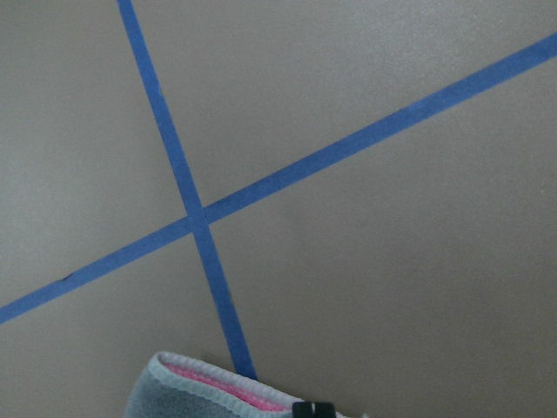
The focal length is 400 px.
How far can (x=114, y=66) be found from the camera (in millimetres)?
263

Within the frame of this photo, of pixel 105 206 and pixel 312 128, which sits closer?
pixel 312 128

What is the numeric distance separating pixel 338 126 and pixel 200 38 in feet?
0.350

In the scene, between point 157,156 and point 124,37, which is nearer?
point 157,156

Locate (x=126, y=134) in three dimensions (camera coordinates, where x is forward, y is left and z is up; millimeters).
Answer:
(250, 95, 45)

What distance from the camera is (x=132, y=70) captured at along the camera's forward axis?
25.7 centimetres

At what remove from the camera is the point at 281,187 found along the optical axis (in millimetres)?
211

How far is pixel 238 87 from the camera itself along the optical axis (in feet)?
0.753

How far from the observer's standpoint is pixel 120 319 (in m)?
0.228

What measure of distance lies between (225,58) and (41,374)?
8.59 inches

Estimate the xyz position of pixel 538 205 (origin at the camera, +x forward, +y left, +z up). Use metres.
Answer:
(0.171, -0.111, 0.001)

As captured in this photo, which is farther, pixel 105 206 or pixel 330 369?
pixel 105 206

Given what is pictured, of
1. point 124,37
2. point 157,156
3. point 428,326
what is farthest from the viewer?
point 124,37

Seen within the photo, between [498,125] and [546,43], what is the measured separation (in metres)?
0.044

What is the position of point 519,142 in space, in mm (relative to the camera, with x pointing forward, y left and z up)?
(178, -107, 29)

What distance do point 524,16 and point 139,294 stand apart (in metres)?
0.241

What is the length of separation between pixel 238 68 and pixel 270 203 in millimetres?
83

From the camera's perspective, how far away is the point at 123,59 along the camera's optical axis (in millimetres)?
261

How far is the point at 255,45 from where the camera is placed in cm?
23.1

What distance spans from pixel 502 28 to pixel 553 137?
0.189ft

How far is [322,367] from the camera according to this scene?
189 mm

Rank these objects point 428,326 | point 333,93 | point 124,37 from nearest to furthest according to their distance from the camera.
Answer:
point 428,326, point 333,93, point 124,37

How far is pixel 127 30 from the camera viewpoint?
264mm
